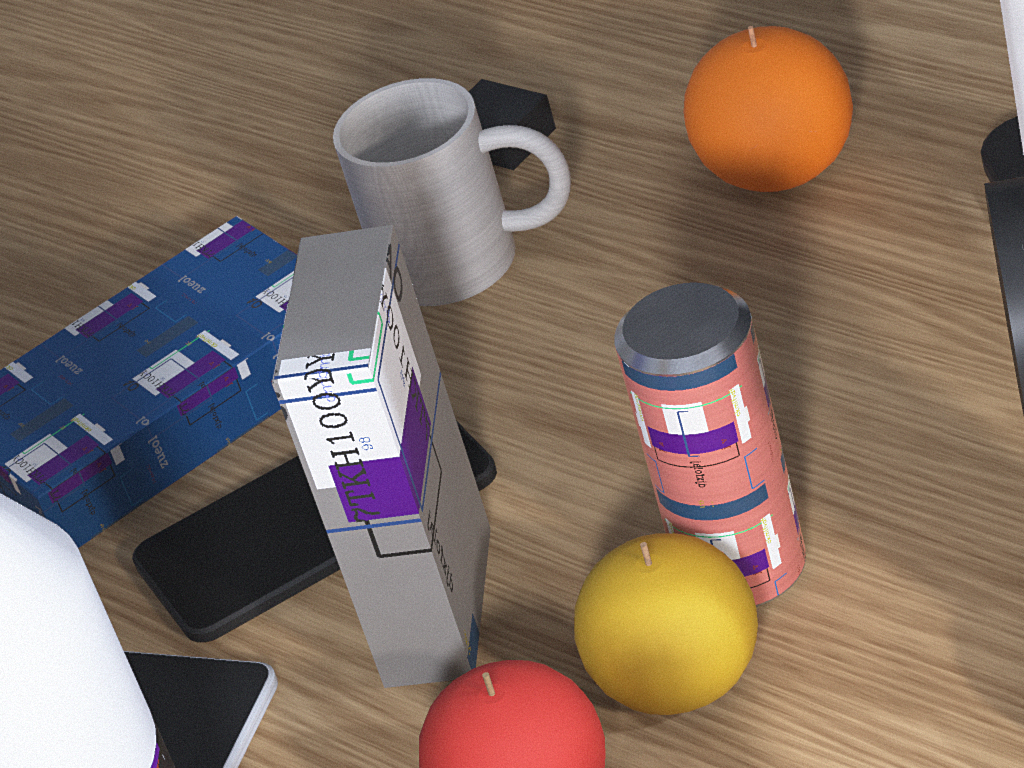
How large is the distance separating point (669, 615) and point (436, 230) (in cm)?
30.9

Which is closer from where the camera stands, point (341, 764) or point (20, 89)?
point (341, 764)

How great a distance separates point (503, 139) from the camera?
1375mm

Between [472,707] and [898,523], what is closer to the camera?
[472,707]

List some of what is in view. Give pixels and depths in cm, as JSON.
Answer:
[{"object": "mug", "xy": [441, 184], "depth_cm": 136.7}, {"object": "box", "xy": [384, 455], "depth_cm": 113.8}]

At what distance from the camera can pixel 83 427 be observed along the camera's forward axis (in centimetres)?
133.8

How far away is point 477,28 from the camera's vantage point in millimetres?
1582

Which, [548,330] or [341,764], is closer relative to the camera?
[341,764]

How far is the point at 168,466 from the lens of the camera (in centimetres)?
134.7

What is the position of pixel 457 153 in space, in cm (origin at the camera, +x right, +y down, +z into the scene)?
(-2.5, -10.4, 136.4)

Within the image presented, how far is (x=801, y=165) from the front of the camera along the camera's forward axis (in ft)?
4.529

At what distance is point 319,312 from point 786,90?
0.316 meters

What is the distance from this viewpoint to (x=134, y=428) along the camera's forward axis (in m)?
1.329

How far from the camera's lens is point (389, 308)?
3.783ft

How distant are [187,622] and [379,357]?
19.9 centimetres

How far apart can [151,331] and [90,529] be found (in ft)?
0.337

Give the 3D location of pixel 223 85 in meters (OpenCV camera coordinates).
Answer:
(-0.153, -0.158, 1.597)

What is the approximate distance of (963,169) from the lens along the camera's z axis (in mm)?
1395
